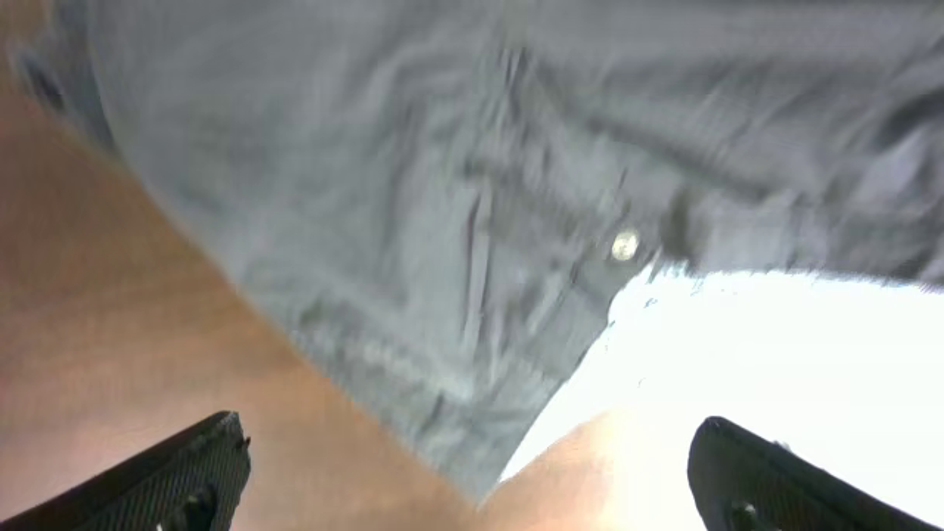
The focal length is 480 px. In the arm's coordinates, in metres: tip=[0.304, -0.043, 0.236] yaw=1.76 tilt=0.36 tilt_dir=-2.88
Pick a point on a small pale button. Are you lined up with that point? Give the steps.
Small pale button: at (624, 247)
Going straight down, the gripper lands at: (478, 291)
Offset right in the image ≈ 0.101 m
Offset up in the image ≈ 0.032 m
Image right, in the arm's axes = (cos(yaw), sin(yaw)) = (cos(1.76), sin(1.76)) = (-0.188, 0.982)
Image up, in the arm's axes = (-sin(yaw), cos(yaw)) = (-0.982, -0.188)
Move = offset right × image right + offset up × image up = 0.101 × (-0.188, 0.982) + 0.032 × (-0.982, -0.188) = (-0.050, 0.093) m
Goal = tip + move = (0.304, -0.043) + (-0.050, 0.093) = (0.254, 0.050) m
Distance to move = √((-0.050)² + 0.093²) = 0.106 m
Lined up (within 0.02 m)? 0.106 ≥ 0.02, so no
